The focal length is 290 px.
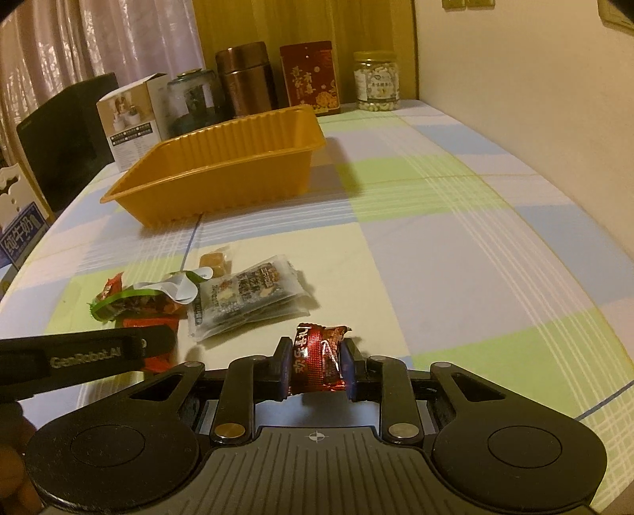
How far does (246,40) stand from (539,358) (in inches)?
29.27

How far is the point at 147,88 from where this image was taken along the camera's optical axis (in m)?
0.43

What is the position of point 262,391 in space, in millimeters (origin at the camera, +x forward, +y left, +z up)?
(87, 17, -37)

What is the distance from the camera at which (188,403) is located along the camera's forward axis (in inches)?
2.69

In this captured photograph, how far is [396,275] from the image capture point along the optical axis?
22.0 centimetres

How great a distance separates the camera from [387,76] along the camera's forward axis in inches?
20.05

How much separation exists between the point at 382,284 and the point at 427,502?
18.4 centimetres

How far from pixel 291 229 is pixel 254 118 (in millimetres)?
252

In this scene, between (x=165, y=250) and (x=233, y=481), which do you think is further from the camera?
(x=165, y=250)

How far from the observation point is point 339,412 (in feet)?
0.49

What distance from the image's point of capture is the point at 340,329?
0.475 feet

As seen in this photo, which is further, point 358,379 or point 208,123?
point 208,123

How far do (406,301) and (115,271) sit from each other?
0.30 metres

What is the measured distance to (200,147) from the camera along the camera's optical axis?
16.82 inches

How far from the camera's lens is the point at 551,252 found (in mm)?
212

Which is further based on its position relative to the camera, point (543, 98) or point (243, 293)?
point (543, 98)

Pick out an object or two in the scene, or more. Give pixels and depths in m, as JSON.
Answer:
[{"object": "dark-red candy", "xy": [317, 359], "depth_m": 0.131}]

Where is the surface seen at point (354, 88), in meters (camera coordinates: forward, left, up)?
(0.611, -0.087, 0.447)
